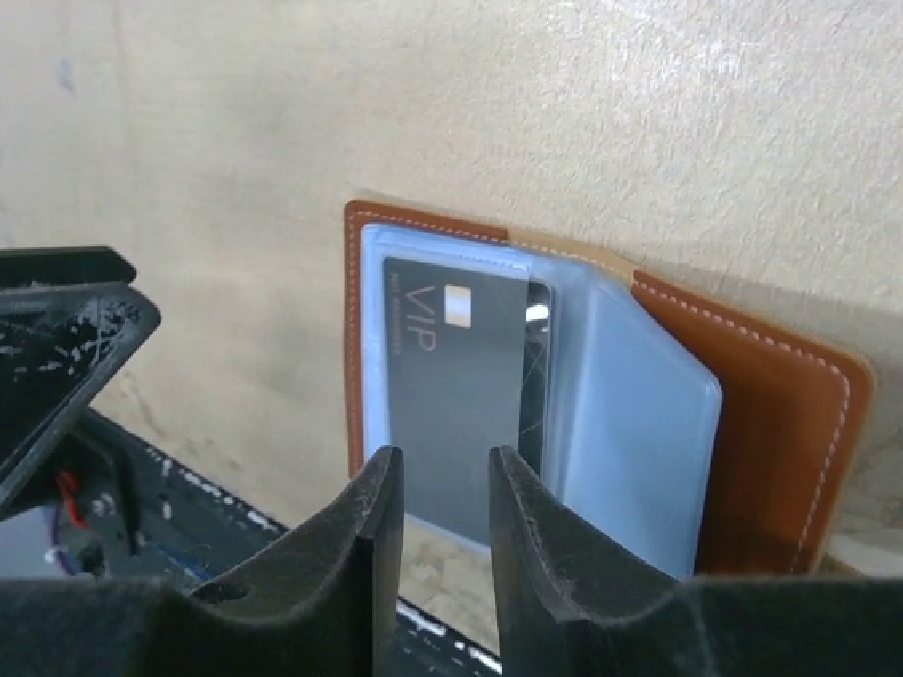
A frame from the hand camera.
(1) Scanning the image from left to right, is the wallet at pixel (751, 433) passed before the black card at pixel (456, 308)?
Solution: No
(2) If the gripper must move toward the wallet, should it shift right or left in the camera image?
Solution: Right
